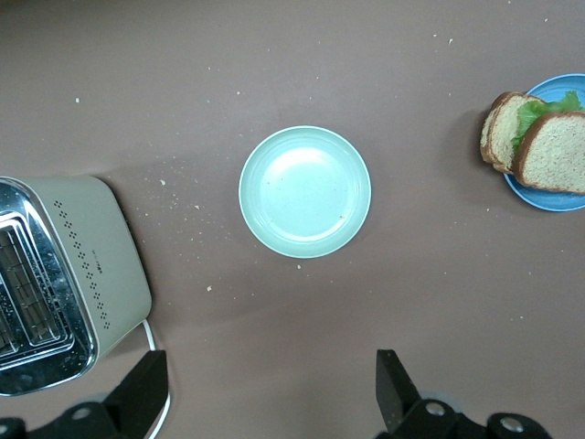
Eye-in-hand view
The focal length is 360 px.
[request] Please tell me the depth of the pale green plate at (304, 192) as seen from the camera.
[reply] Around 21.6 in
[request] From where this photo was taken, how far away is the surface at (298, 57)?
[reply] Around 20.6 in
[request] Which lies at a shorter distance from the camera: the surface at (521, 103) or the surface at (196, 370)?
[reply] The surface at (521, 103)
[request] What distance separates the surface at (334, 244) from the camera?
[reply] Around 21.7 in
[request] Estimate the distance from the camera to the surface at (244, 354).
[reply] Around 23.4 in
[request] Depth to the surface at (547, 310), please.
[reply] Around 22.7 in
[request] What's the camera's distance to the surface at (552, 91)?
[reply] Around 20.5 in
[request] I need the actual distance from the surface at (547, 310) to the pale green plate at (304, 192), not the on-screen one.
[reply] Around 17.5 in
